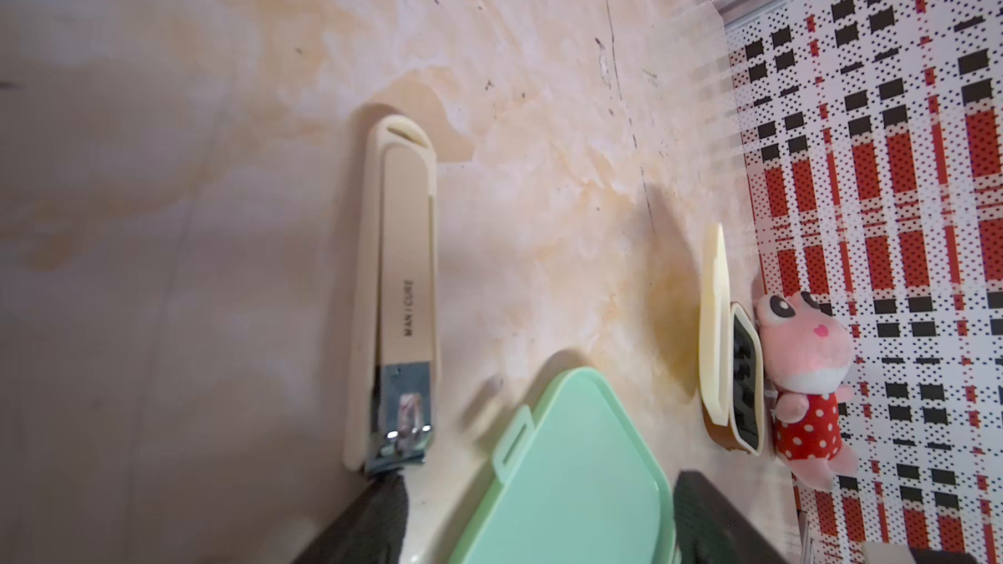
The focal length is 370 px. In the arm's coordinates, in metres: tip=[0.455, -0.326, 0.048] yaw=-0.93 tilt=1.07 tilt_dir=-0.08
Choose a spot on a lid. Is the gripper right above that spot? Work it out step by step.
Lid: at (564, 546)
Where the gripper would land: (465, 475)
Gap right in the picture ≈ 0.051 m
Gap up in the picture ≈ -0.032 m
Picture right, in the arm's axes = (cos(yaw), sin(yaw)) = (cos(-0.93), sin(-0.93)) = (0.598, -0.802)
Picture up, in the arm's axes = (-sin(yaw), cos(yaw)) = (0.802, 0.598)
Move = gap right × picture right + gap up × picture up = 0.051 × (0.598, -0.802) + (-0.032) × (0.802, 0.598) = (0.005, -0.060) m
Goal = tip + move = (0.455, -0.326) + (0.005, -0.060) = (0.460, -0.386) m
Length of the move = √(0.005² + (-0.060)²) = 0.060 m
Lined up (within 0.02 m)? 0.060 ≥ 0.02, so no
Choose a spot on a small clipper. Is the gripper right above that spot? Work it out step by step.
Small clipper: at (394, 315)
Where the gripper would land: (465, 475)
Gap right in the picture ≈ -0.032 m
Gap up in the picture ≈ 0.041 m
Picture right, in the arm's axes = (cos(yaw), sin(yaw)) = (cos(-0.93), sin(-0.93)) = (0.598, -0.802)
Picture up, in the arm's axes = (-sin(yaw), cos(yaw)) = (0.802, 0.598)
Move = gap right × picture right + gap up × picture up = -0.032 × (0.598, -0.802) + 0.041 × (0.802, 0.598) = (0.014, 0.050) m
Goal = tip + move = (0.455, -0.326) + (0.014, 0.050) = (0.469, -0.276) m
Length of the move = √(0.014² + 0.050²) = 0.052 m
Lined up (within 0.02 m)? 0.052 ≥ 0.02, so no
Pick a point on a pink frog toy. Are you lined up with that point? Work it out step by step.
Pink frog toy: at (808, 352)
Where the gripper would land: (465, 475)
Gap right in the picture ≈ 0.423 m
Gap up in the picture ≈ 0.054 m
Picture right, in the arm's axes = (cos(yaw), sin(yaw)) = (cos(-0.93), sin(-0.93)) = (0.598, -0.802)
Picture up, in the arm's axes = (-sin(yaw), cos(yaw)) = (0.802, 0.598)
Move = gap right × picture right + gap up × picture up = 0.423 × (0.598, -0.802) + 0.054 × (0.802, 0.598) = (0.296, -0.307) m
Goal = tip + move = (0.455, -0.326) + (0.296, -0.307) = (0.751, -0.633) m
Length of the move = √(0.296² + (-0.307)²) = 0.426 m
Lined up (within 0.02 m)? 0.426 ≥ 0.02, so no
